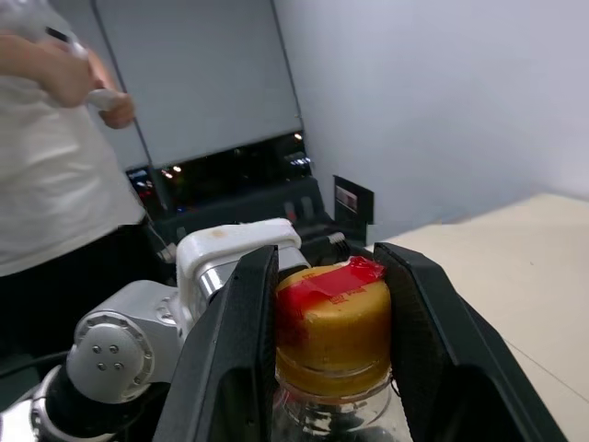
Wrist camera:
Prompt: How far is it from the spot at pixel (68, 129) over to the spot at pixel (347, 341)?
A. 42.7 centimeters
B. 86.4 centimeters
C. 21.1 centimeters
D. 10.4 centimeters
Response: B

Prompt: Which of these is closer to the viewer: the cap seen at (333, 322) or the spot at pixel (68, 129)?
A. the spot at pixel (68, 129)
B. the cap seen at (333, 322)
Response: B

Prompt: checking depth order, the spot at pixel (347, 341) or the spot at pixel (148, 319) nearer the camera?
A. the spot at pixel (148, 319)
B. the spot at pixel (347, 341)
Response: B

Prompt: Say the depth of the spot at pixel (580, 405).
A. 44.6 centimeters
B. 31.4 centimeters
C. 22.1 centimeters
D. 15.6 centimeters
Response: B

Prompt: In this image, is the spot at pixel (201, 282) over 7 centimeters away from the camera?
A. No
B. Yes
Response: B

Prompt: In three-dimensional space, how far apart are the spot at pixel (201, 282) and the cap seen at (333, 322)?
A. 10.1 centimeters
B. 6.1 centimeters
Response: B

Prompt: So how far away from us is the spot at pixel (345, 311) in this picture?
A. 7.8 centimeters
B. 35.7 centimeters
C. 16.7 centimeters
Response: A

Prompt: Does the spot at pixel (64, 100) fall at a range of less than 90 centimeters from the camera?
A. No
B. Yes
Response: B

